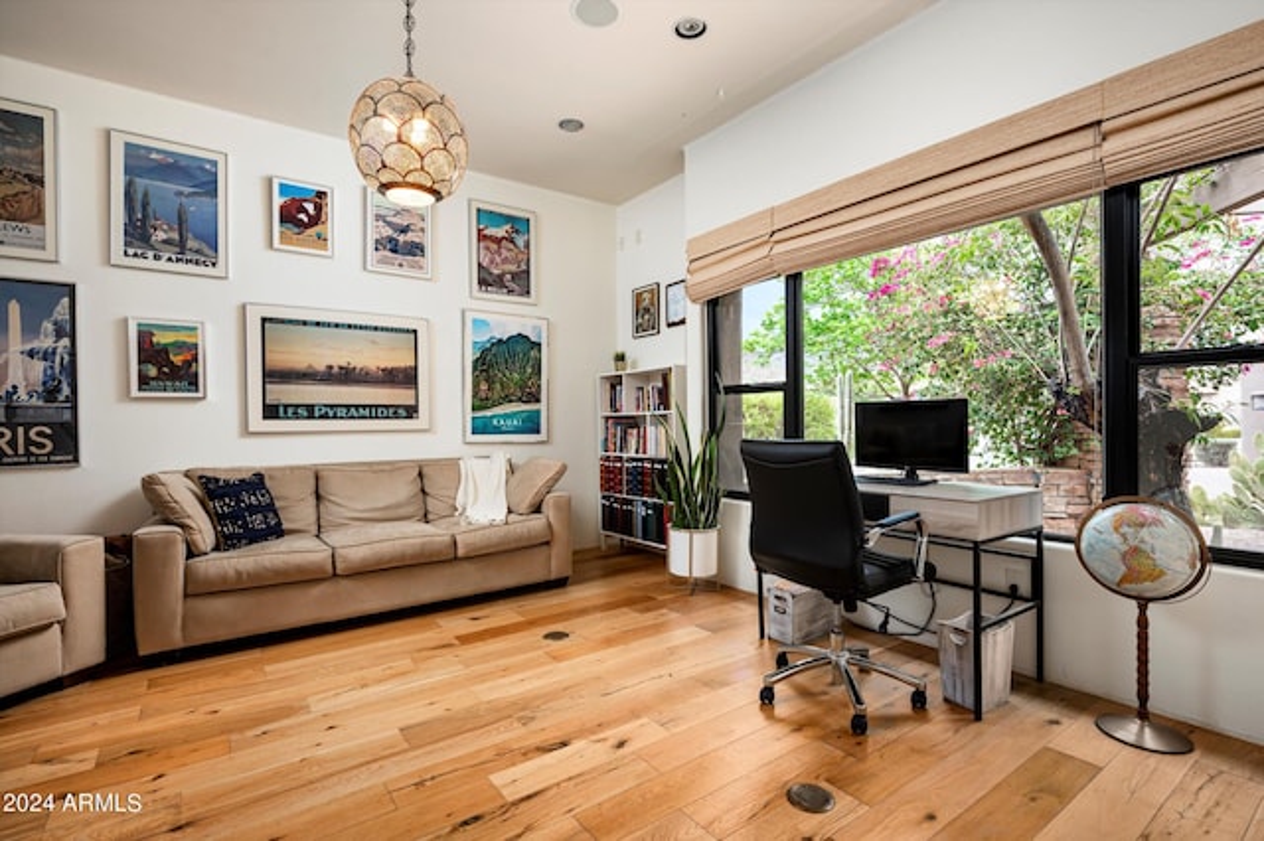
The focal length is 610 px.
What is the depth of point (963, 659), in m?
2.42
